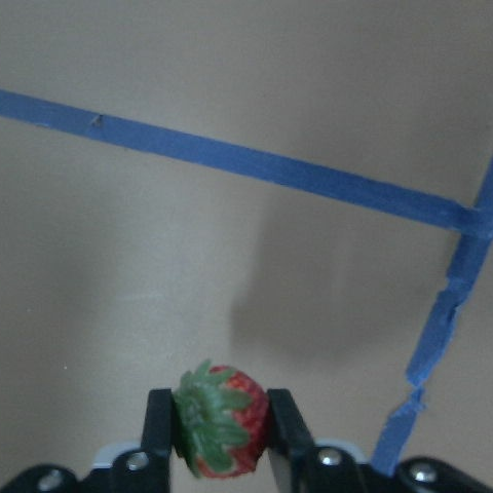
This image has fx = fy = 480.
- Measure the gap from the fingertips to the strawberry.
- About 32 mm.
